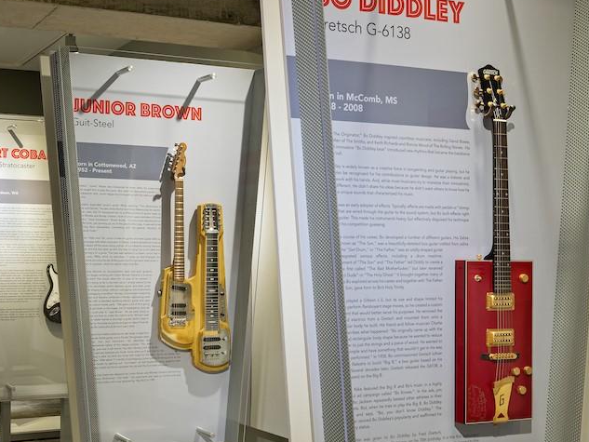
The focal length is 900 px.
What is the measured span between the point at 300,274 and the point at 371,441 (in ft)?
1.08

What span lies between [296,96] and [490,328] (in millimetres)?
598

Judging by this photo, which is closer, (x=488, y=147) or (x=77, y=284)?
(x=488, y=147)

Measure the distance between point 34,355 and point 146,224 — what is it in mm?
2574

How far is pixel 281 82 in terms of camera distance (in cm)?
175

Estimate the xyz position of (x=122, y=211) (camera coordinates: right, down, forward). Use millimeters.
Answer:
(-666, -36, 3475)

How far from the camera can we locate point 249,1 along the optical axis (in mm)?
3921

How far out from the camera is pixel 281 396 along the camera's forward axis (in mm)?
4892

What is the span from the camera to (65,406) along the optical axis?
592 centimetres

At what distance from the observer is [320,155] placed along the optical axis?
1620 mm

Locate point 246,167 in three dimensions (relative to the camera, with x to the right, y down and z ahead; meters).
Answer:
(-0.20, -0.22, 3.72)

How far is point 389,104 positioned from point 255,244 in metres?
2.11

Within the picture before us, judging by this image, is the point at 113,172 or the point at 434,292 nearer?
the point at 434,292

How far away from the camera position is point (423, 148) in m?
1.72

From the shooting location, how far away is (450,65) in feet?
5.73

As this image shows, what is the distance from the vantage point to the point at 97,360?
344 cm

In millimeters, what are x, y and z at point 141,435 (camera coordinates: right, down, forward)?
(-603, 848, 3564)

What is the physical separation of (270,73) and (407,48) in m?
0.27

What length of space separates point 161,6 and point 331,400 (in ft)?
8.26

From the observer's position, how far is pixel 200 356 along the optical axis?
3.70 meters

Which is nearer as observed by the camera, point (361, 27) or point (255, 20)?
point (361, 27)
